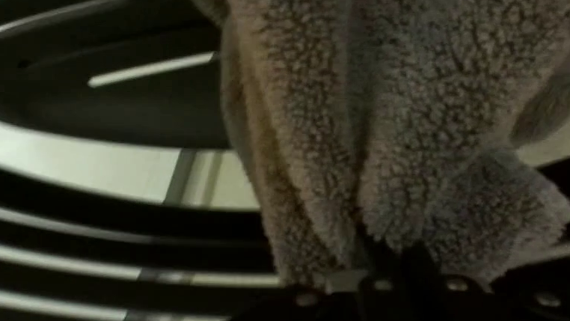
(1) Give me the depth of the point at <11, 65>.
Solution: 0.404 metres
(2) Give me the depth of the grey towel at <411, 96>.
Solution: 0.156 metres
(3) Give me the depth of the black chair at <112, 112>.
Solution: 0.427 metres
